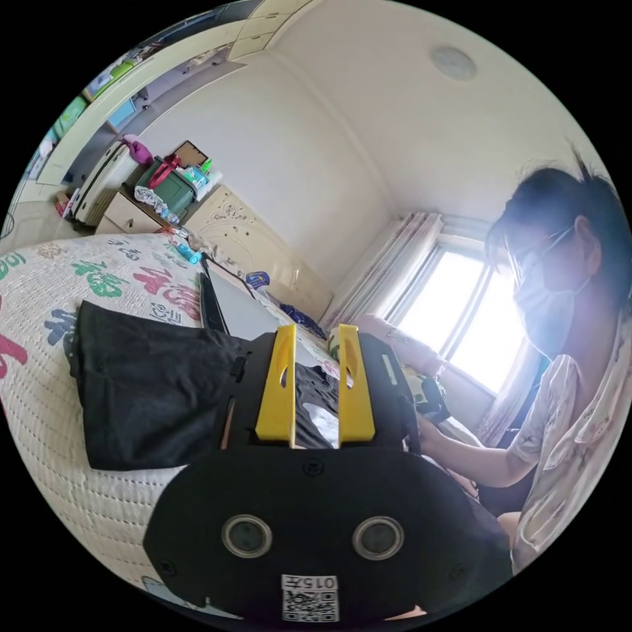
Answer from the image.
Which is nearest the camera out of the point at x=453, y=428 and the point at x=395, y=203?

point at x=453, y=428

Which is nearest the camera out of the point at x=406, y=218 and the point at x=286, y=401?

point at x=286, y=401

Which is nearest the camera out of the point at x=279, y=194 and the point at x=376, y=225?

point at x=279, y=194

